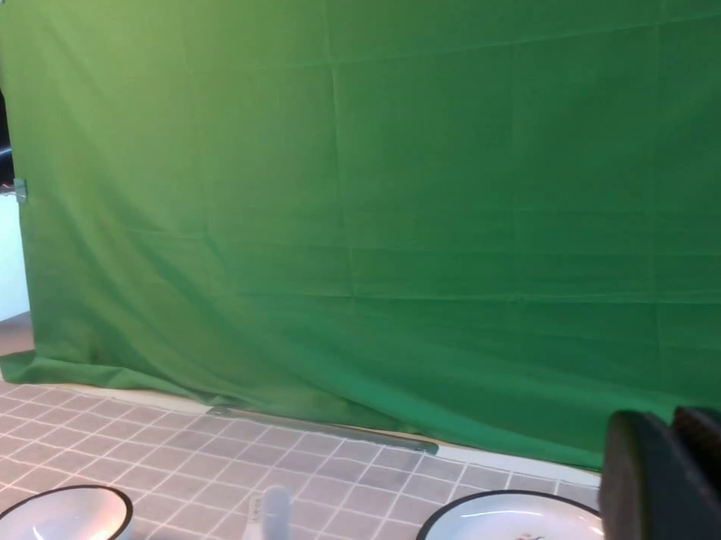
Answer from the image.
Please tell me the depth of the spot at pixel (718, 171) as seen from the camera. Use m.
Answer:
around 0.627 metres
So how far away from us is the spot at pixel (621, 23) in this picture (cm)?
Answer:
around 64.1 centimetres
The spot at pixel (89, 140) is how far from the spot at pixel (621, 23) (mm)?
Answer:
around 667 millimetres
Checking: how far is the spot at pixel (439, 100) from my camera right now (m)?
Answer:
around 0.725 metres
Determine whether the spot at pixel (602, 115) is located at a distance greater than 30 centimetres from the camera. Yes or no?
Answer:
yes
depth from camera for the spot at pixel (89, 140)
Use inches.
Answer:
around 36.5 inches
